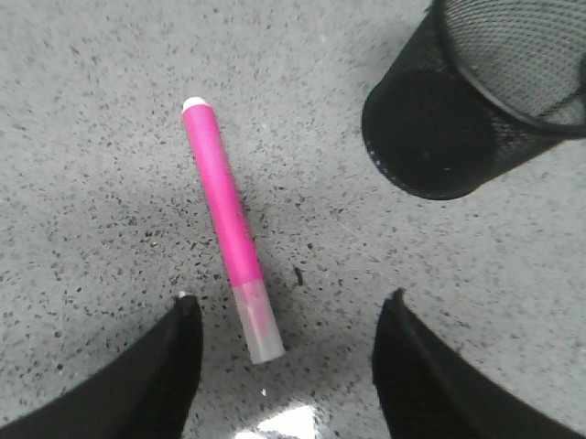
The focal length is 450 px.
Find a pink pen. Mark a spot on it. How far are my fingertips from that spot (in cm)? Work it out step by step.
Where the fingertips would meet: at (292, 329), depth ≈ 11.6 cm
Pink pen: at (236, 246), depth ≈ 21.1 cm
Ahead = object depth - fingertip depth = 21.1 - 11.6 = 9.5 cm
Right of the fingertips ≈ -2.6 cm
Down from the fingertips ≈ -1.2 cm
Straight-line distance = √(ahead² + right² + down²) = √(9.5² + (-2.6)² + (-1.2)²) = 9.9 cm
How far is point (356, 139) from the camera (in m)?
0.254
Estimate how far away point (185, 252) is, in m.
0.220
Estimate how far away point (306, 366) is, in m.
0.215
